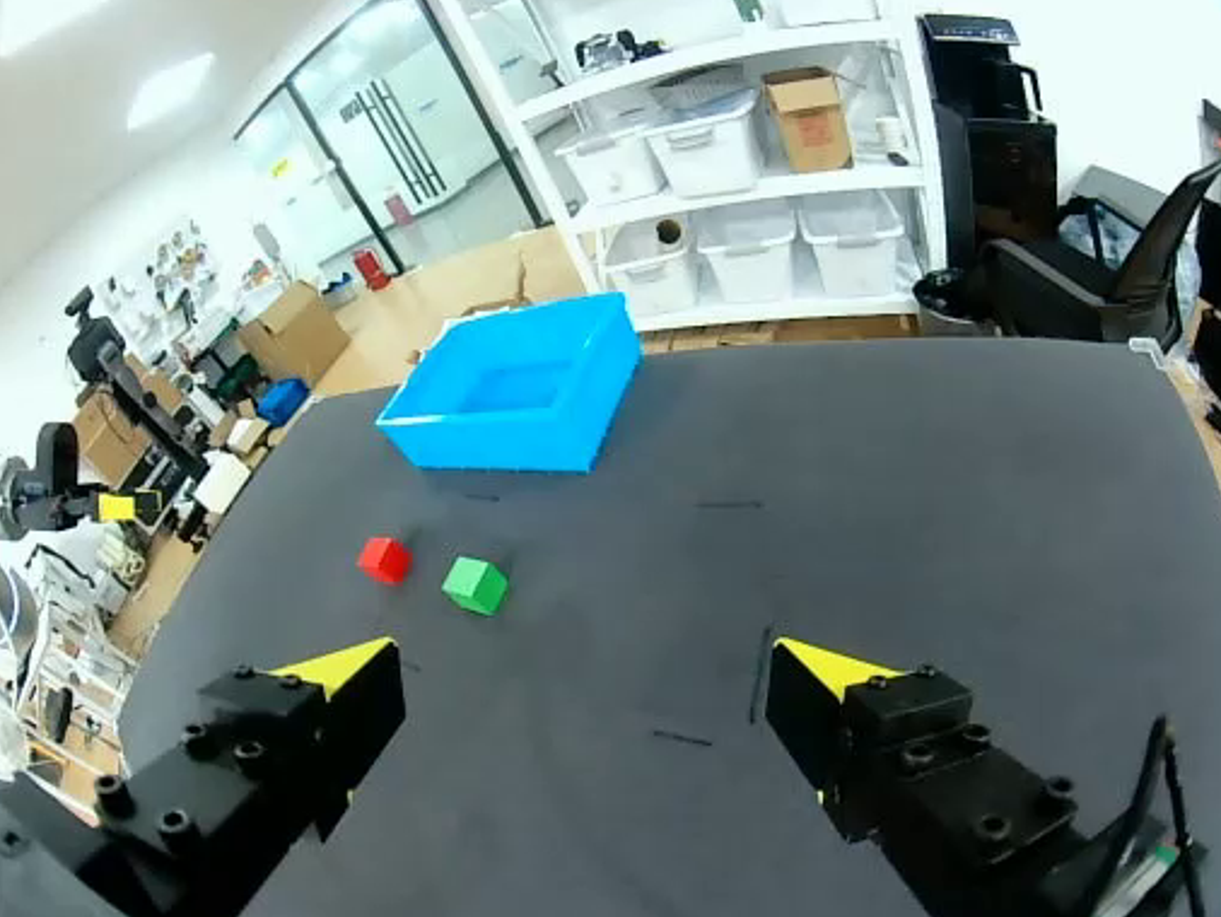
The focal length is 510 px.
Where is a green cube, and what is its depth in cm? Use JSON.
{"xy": [476, 582], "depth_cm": 34.2}
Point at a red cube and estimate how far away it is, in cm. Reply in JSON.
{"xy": [384, 558], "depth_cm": 40.4}
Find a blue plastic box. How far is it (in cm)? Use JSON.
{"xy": [520, 389], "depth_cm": 54.3}
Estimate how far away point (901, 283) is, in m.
1.263
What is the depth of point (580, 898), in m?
0.197
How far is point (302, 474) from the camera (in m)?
0.628
